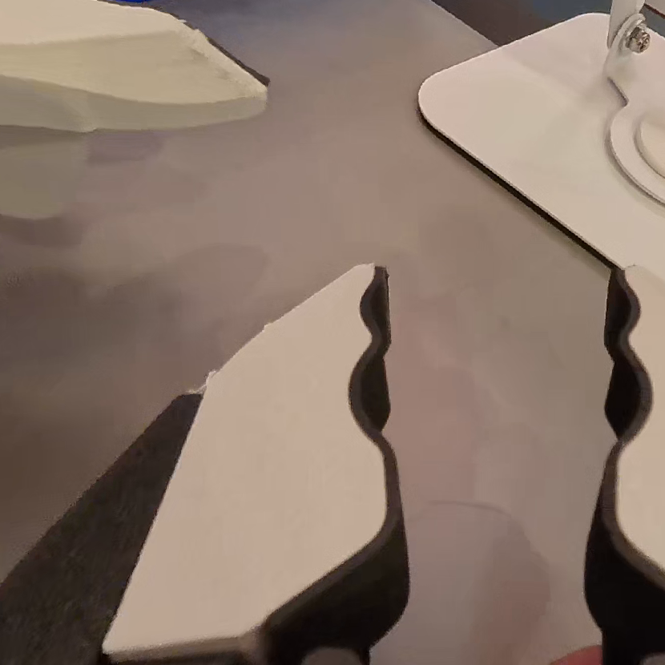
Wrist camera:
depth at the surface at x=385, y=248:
23.6 centimetres
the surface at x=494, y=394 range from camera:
19.8 centimetres
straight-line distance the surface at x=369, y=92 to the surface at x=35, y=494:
20.2 centimetres
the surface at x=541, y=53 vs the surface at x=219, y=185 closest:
the surface at x=219, y=185
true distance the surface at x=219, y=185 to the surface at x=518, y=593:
17.6 centimetres
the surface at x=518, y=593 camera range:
16.3 centimetres
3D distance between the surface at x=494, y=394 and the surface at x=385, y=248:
7.0 centimetres
